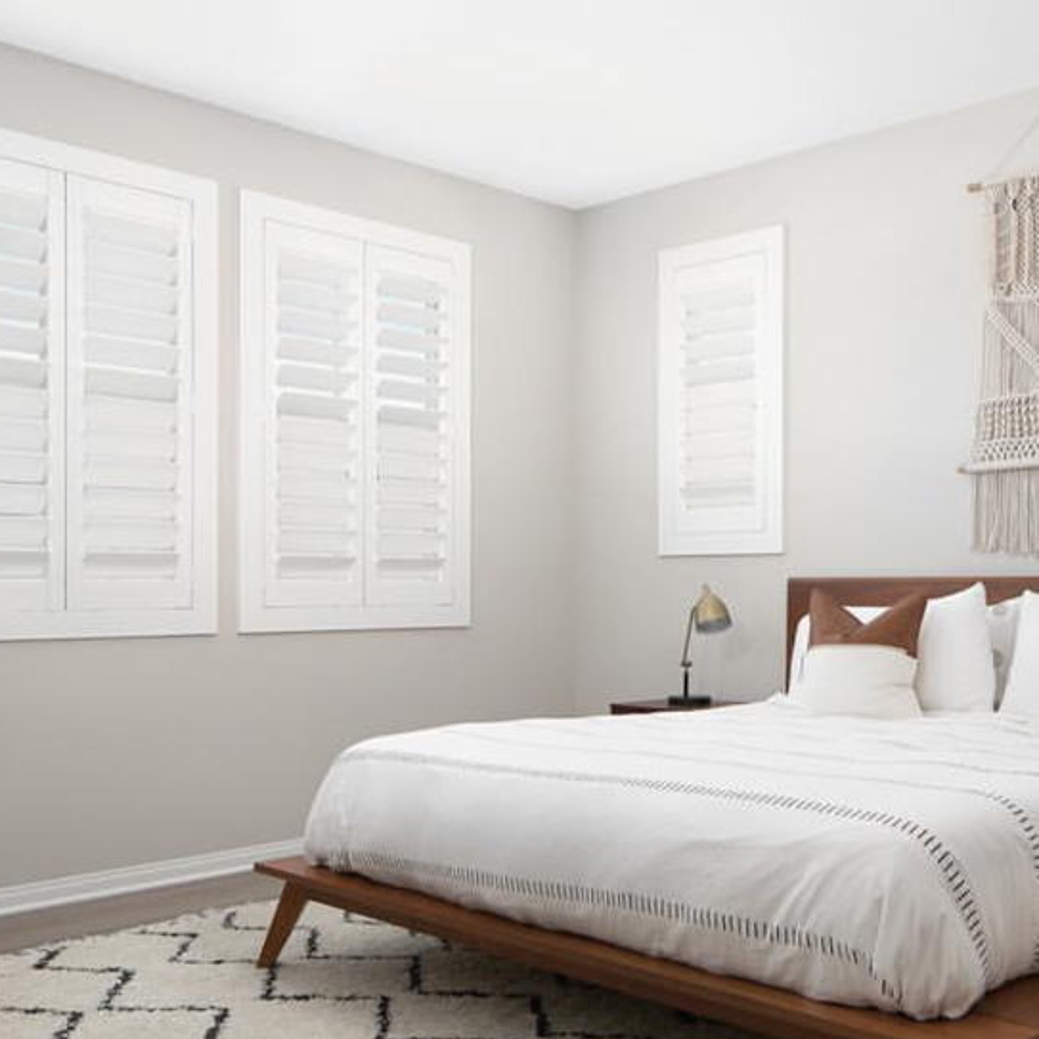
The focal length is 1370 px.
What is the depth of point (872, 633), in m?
3.876
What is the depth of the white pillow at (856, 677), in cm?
377.3
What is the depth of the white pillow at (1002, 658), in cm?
390.6
